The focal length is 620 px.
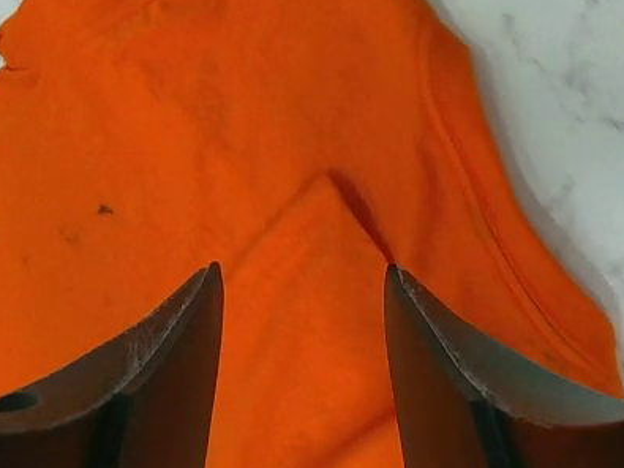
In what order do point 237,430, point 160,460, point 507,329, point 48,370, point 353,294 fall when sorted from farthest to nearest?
point 48,370, point 237,430, point 353,294, point 507,329, point 160,460

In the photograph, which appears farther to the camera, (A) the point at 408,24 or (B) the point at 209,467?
(B) the point at 209,467

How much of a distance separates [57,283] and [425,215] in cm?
23.3

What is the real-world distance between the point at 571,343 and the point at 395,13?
0.15 m

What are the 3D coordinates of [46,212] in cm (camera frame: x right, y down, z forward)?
(-16.1, -1.3, 37.3)

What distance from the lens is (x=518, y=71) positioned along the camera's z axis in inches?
9.59

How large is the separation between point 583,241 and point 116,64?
0.26 metres

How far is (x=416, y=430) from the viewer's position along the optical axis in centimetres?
11.0

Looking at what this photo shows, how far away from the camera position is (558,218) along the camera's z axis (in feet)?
0.79

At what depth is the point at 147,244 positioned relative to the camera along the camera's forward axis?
13.20 inches

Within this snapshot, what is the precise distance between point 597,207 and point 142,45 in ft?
0.79

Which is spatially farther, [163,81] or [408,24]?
[163,81]

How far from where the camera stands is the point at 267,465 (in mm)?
303

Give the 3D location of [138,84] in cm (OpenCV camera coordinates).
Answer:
(-9.4, -8.1, 33.0)

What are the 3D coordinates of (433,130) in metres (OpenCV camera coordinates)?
(0.049, -0.042, 0.249)

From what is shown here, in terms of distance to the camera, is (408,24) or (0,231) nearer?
(408,24)

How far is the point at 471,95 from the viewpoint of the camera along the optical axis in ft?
0.79

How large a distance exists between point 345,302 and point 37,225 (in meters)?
0.21

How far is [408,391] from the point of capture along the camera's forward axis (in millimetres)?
119

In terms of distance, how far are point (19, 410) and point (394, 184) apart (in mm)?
203

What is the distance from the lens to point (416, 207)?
257 millimetres

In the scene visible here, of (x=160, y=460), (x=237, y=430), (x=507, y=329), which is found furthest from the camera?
(x=237, y=430)

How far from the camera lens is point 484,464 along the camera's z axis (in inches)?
2.67
